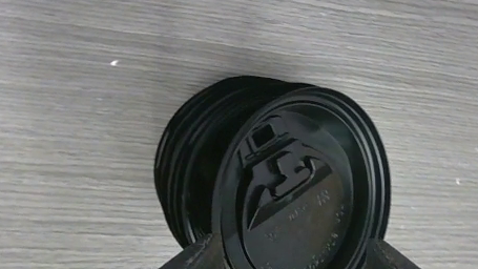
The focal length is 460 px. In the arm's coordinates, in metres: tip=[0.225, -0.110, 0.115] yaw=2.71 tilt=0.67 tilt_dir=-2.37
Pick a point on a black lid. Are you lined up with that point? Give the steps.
Black lid: pixel (273, 178)
Going straight down, the gripper lands at: (270, 216)
Error right in the image ≈ 0.002 m
Error up in the image ≈ 0.014 m
Image right, in the arm's axes = (cos(yaw), sin(yaw)) = (cos(2.71), sin(2.71)) = (-0.908, 0.418)
Image up, in the arm's axes = (-sin(yaw), cos(yaw)) = (-0.418, -0.908)
Move = error right × image right + error up × image up = 0.002 × (-0.908, 0.418) + 0.014 × (-0.418, -0.908) = (-0.008, -0.012) m
Goal = tip + move = (0.225, -0.110) + (-0.008, -0.012) = (0.217, -0.122) m
Distance to move = √((-0.008)² + (-0.012)²) = 0.014 m
Lined up (within 0.02 m)? 0.014 < 0.02, so yes
